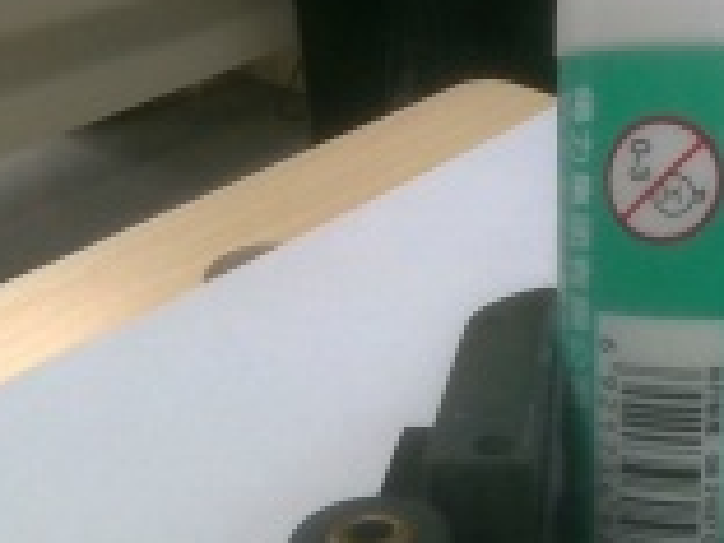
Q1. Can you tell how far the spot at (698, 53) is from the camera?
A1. The camera is 8.0 cm from the spot at (698, 53).

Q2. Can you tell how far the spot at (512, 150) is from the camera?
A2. The camera is 53.2 cm from the spot at (512, 150).

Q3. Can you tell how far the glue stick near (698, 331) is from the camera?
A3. The camera is 8.1 cm from the glue stick near (698, 331).

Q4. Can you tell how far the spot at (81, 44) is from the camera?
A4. The camera is 158.8 cm from the spot at (81, 44).

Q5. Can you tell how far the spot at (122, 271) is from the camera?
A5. The camera is 51.6 cm from the spot at (122, 271).

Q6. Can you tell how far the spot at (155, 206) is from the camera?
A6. The camera is 189.9 cm from the spot at (155, 206).

